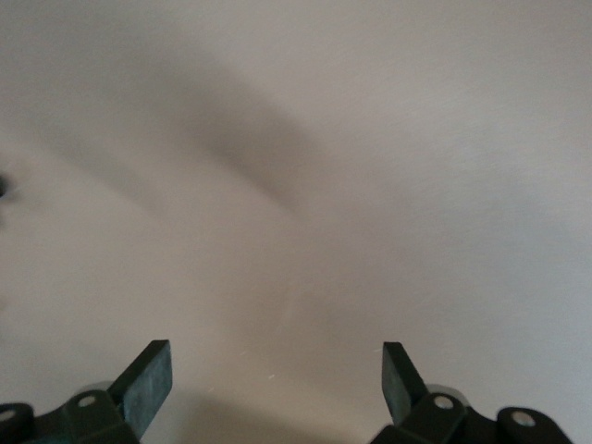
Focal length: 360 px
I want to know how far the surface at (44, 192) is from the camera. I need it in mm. Approx. 243 millimetres.
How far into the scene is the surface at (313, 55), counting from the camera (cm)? Approx. 19.9 centimetres.
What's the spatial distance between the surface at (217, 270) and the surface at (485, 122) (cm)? Approx. 20.2 centimetres.
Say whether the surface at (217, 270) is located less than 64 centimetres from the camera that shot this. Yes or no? Yes.
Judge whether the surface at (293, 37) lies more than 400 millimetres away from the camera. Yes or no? No.
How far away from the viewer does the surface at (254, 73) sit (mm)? Approx. 204 millimetres.
